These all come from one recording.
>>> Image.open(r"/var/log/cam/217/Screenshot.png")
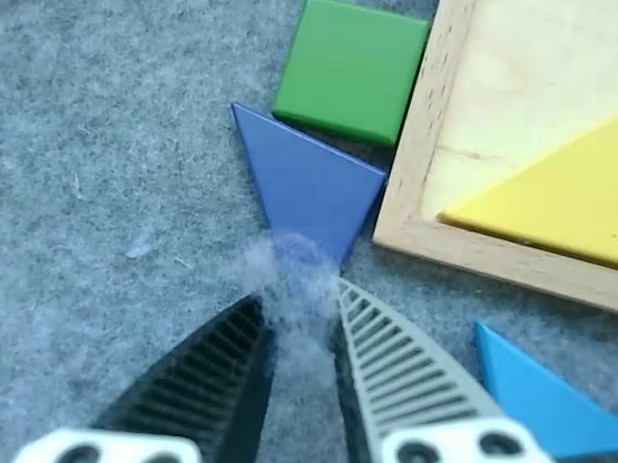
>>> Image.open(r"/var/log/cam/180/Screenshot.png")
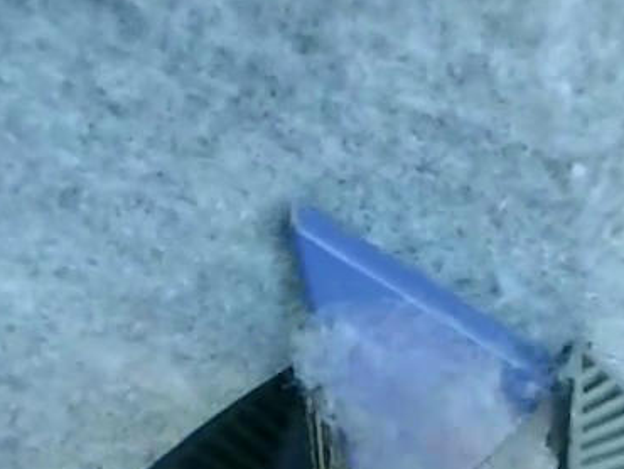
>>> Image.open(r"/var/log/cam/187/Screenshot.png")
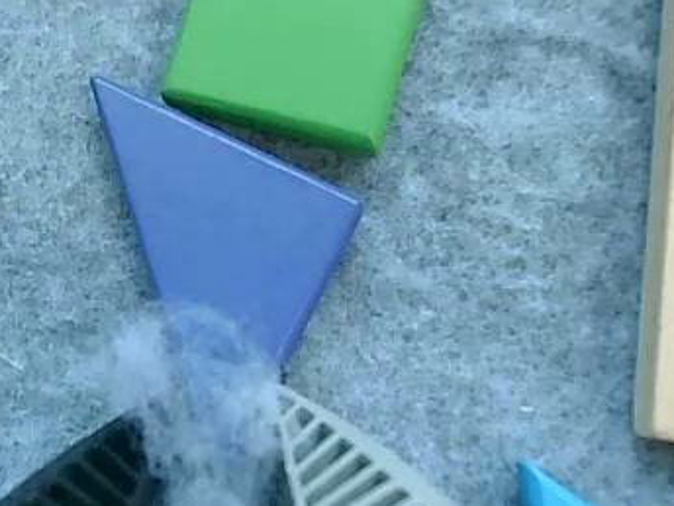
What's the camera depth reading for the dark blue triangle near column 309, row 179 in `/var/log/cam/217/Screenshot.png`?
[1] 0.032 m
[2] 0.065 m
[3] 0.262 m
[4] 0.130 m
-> 4
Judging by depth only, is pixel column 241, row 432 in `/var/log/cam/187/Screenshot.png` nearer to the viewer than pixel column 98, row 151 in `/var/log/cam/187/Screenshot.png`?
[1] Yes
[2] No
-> 1
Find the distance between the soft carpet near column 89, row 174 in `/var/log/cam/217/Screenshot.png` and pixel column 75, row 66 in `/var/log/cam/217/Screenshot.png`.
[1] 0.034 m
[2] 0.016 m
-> 1
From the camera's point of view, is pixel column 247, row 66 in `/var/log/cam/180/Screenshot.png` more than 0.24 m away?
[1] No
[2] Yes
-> 1
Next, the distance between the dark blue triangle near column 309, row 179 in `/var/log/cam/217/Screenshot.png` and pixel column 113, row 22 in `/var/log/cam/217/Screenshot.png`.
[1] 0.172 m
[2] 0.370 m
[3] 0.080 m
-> 3
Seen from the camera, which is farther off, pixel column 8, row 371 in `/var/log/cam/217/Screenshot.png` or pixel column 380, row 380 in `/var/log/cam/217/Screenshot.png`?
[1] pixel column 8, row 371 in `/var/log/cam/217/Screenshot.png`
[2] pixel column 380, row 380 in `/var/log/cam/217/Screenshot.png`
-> 1
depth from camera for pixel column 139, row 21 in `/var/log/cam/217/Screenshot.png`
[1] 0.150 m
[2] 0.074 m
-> 1
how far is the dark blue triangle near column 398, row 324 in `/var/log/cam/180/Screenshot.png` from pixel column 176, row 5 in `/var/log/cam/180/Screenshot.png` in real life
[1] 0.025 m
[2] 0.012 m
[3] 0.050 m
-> 3
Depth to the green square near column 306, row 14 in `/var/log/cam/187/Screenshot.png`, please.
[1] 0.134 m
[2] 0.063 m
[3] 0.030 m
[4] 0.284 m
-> 1
